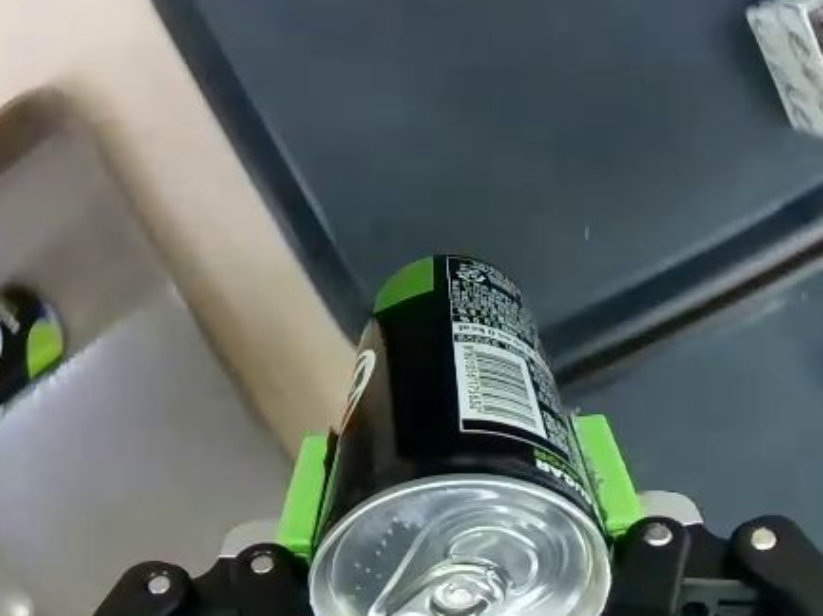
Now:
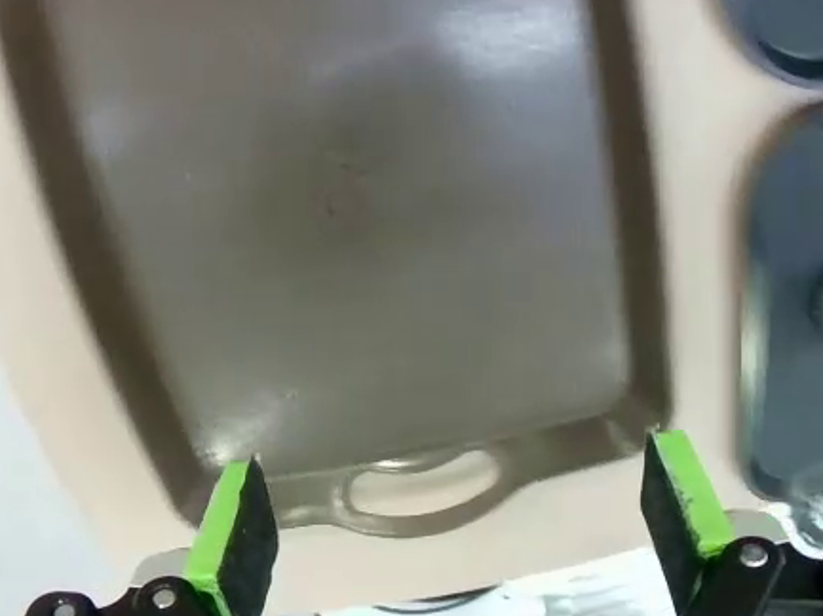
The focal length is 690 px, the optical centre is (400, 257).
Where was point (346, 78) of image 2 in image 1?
[81, 454]
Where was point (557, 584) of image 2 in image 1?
out of view
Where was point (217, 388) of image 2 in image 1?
out of view
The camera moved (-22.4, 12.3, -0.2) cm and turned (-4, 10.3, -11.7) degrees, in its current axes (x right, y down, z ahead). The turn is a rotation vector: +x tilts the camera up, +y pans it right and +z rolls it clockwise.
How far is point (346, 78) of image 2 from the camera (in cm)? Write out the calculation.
Match in image 1: (81, 454)
Lens distortion: too large to triangulate
Depth by eye ≈ 30.8 cm
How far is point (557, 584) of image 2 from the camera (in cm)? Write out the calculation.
Match in image 1: out of view, so can't triangulate
Depth by eye ≈ 62.9 cm
